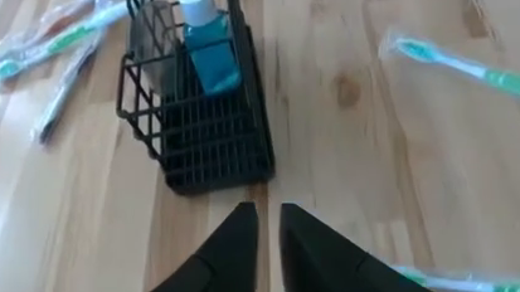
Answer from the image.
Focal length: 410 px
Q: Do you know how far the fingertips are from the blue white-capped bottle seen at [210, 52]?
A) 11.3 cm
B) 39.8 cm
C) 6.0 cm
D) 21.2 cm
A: D
